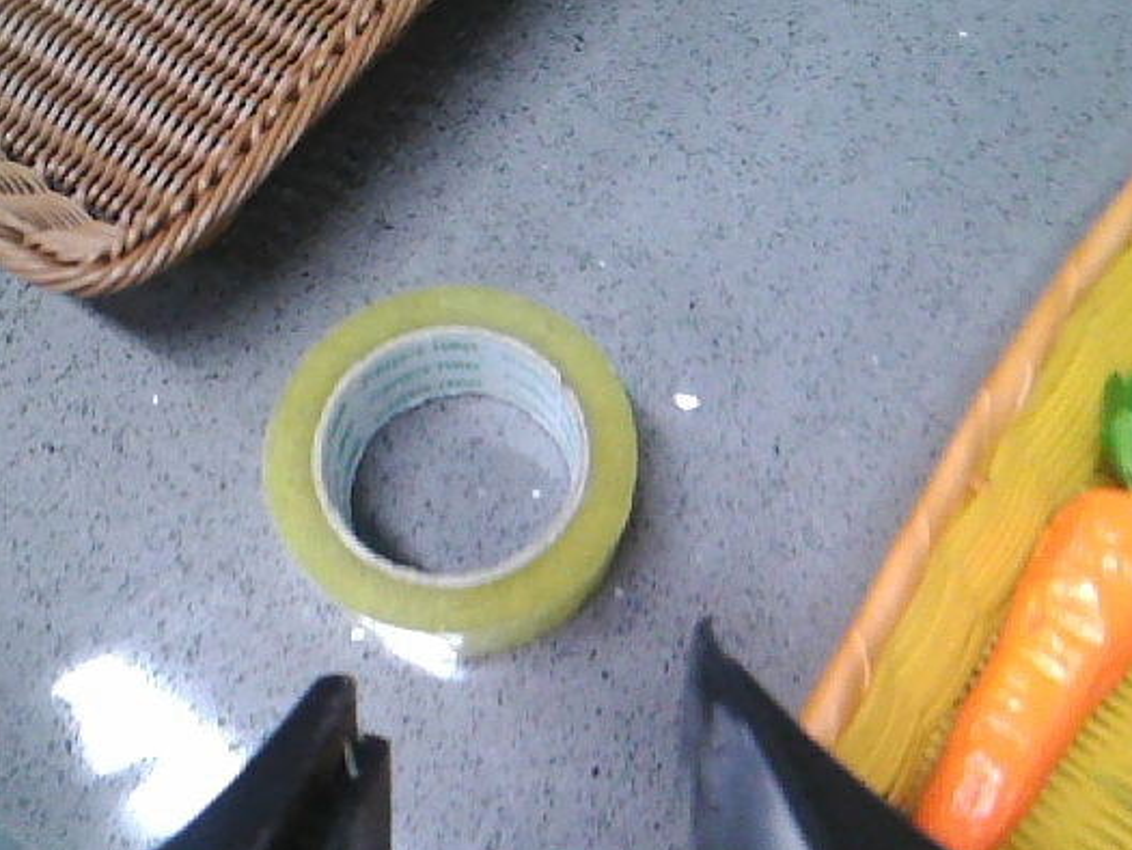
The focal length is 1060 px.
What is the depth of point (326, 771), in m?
0.091
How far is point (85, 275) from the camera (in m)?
0.312
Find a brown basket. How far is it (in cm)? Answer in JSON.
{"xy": [80, 115], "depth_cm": 39.4}
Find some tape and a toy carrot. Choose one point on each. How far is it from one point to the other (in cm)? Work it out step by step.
Tape: pixel (440, 341), depth ≈ 33.1 cm
Toy carrot: pixel (1098, 590), depth ≈ 30.2 cm
Difference in the image plane ≈ 20.1 cm
Depth difference = 33.1 − 30.2 = 2.9 cm
Straight-line distance = √(difference in the image plane² + depth difference²) = √(20.1² + 2.9²) = 20.3 cm
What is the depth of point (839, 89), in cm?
41.1
